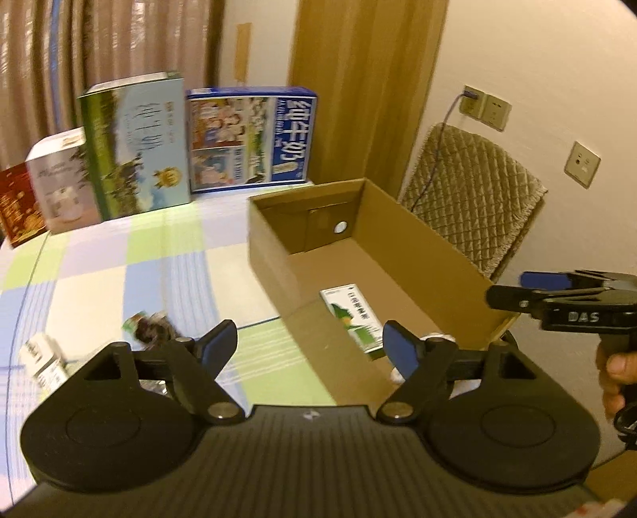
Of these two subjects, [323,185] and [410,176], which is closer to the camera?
[323,185]

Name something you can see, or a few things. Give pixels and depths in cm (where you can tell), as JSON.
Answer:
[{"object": "counter", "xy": [120, 271], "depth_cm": 43.4}, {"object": "dark crinkly packet", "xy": [153, 329], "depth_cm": 32.8}, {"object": "small white box", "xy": [44, 357]}]

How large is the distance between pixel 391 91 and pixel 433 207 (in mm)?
388

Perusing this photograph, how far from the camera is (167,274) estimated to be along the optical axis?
450mm

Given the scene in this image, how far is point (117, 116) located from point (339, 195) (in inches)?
16.82

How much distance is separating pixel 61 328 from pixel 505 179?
3.305ft

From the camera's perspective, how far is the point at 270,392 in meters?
0.33

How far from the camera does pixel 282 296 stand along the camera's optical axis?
38.2 centimetres

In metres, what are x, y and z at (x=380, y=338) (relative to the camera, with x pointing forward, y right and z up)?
(0.373, 0.091, -0.113)

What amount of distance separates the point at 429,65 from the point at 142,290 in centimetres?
101.1

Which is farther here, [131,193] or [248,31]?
[248,31]

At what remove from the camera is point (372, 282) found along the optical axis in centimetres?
49.9

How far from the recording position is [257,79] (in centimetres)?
81.2

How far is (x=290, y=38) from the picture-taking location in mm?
590

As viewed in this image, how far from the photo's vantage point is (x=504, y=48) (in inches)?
21.92

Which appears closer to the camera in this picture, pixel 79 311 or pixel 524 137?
pixel 79 311

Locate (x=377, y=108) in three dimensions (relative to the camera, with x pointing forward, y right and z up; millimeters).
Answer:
(815, 202, 438)

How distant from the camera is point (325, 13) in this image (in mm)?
553
